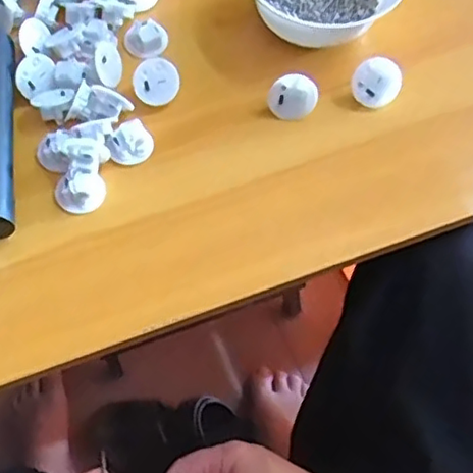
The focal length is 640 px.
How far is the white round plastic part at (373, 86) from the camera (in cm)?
46.1
